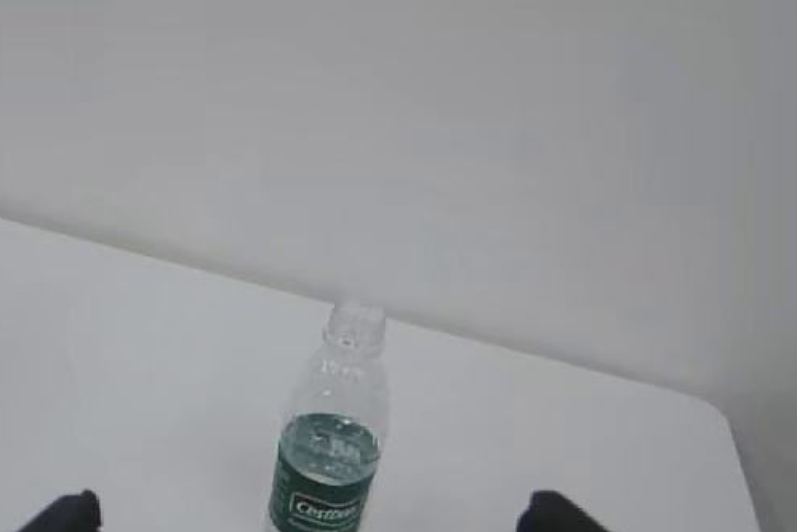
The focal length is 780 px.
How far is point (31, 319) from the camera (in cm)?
63.7
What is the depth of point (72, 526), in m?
0.109
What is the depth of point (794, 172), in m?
0.576
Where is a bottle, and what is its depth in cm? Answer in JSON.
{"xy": [328, 451], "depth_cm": 42.4}
